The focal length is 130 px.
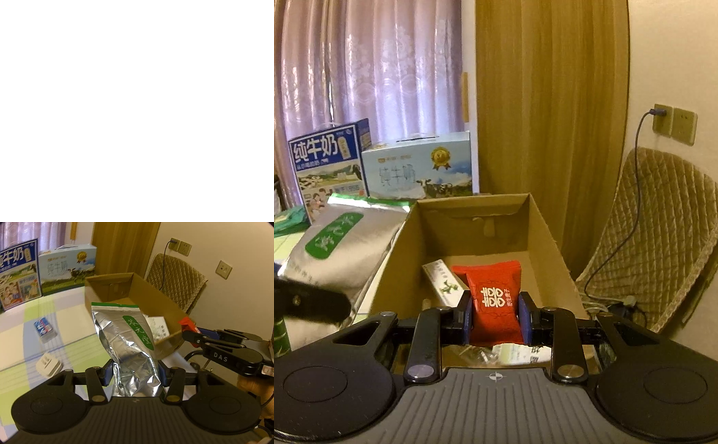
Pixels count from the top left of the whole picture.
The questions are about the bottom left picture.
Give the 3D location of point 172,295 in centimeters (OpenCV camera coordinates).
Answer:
(24.4, -24.4, 80.7)

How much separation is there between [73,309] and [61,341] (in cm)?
15.9

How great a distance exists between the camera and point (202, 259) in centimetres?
62.1

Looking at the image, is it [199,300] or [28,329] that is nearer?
[28,329]

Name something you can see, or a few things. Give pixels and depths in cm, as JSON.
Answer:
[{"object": "red packet", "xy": [186, 323], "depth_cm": 21.6}, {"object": "white plug adapter", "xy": [48, 364], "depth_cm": 26.3}, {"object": "silver foil pouch", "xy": [126, 345], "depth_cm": 13.3}, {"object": "checked tablecloth", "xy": [72, 348], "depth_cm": 34.5}, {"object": "blue-and-white pack", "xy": [44, 329], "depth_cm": 32.3}, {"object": "cardboard box", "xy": [150, 295], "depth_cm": 46.3}]

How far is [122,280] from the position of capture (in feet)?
1.61

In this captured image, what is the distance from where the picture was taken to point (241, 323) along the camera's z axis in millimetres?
579

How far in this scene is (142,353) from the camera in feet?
0.43

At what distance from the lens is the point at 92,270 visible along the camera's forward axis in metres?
0.55

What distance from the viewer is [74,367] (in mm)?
307

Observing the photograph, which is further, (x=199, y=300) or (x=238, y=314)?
(x=199, y=300)

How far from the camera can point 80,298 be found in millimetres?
508

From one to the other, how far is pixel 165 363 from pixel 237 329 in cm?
59.4

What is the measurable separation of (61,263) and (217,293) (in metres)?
0.84

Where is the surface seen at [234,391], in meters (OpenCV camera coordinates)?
(0.059, 0.036, 0.053)

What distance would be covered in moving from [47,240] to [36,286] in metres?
0.95

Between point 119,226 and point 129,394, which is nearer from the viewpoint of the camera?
point 129,394

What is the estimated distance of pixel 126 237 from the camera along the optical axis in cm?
64.7
